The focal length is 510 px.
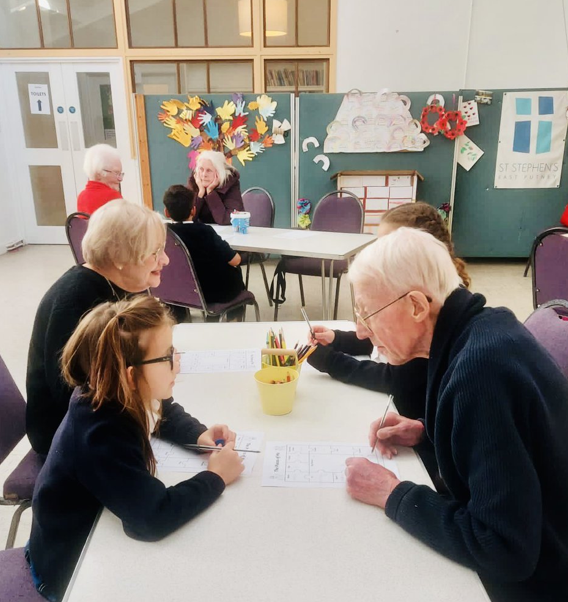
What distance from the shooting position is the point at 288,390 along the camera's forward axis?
1.19 m

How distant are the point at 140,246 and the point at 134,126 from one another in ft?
16.5

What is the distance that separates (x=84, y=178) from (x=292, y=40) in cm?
295

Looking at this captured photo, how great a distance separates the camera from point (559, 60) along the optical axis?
223 inches

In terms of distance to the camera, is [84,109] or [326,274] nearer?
[326,274]

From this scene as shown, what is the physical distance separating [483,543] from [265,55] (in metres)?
5.97

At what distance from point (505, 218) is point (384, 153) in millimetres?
1428

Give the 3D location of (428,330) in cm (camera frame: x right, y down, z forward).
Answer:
(28, 6, 101)

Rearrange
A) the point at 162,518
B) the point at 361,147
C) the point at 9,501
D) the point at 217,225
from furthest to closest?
the point at 361,147 → the point at 217,225 → the point at 9,501 → the point at 162,518

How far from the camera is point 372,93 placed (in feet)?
16.3

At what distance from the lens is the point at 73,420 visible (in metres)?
0.92

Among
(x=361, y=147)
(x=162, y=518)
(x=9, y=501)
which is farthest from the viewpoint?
(x=361, y=147)

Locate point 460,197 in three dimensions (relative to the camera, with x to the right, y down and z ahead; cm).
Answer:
(183, -107, 530)

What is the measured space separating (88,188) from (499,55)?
486 centimetres

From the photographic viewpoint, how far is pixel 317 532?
33.7 inches

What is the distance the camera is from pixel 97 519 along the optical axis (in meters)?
0.91

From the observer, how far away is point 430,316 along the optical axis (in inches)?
39.0

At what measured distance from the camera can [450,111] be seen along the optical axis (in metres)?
4.99

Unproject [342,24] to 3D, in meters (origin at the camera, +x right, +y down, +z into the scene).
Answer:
(0.66, -3.13, 5.69)

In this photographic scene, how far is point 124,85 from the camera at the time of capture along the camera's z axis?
5893 mm

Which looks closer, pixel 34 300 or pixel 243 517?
pixel 243 517

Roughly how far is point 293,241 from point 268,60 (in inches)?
140

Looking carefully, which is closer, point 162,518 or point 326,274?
point 162,518
